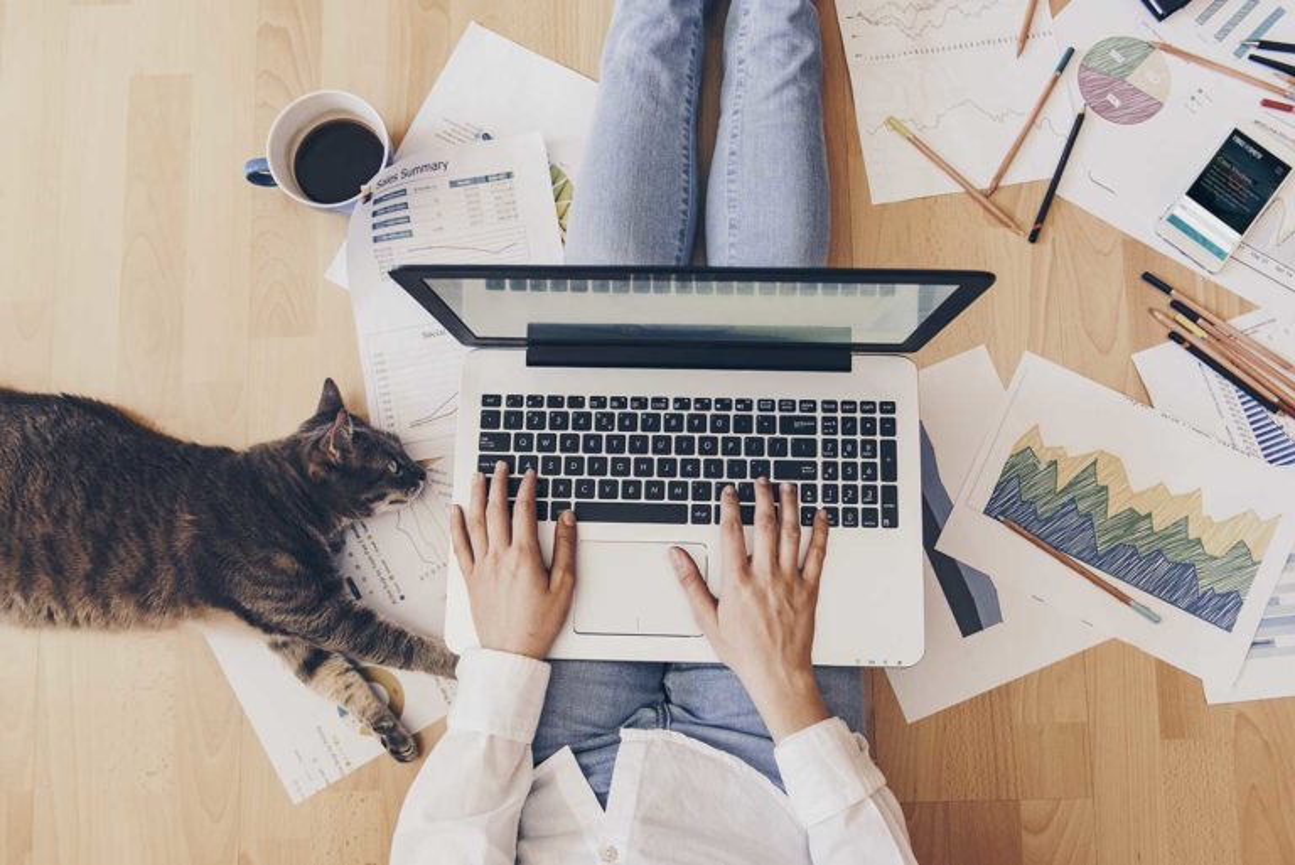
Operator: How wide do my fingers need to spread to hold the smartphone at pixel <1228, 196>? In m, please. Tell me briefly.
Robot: 0.068 meters wide.
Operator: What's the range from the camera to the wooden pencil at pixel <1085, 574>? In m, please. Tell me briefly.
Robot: Around 1.012 meters.
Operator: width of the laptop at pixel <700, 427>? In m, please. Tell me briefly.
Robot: About 0.363 meters, judging by the image.
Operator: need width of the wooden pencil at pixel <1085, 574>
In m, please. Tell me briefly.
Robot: Just about 0.007 meters.
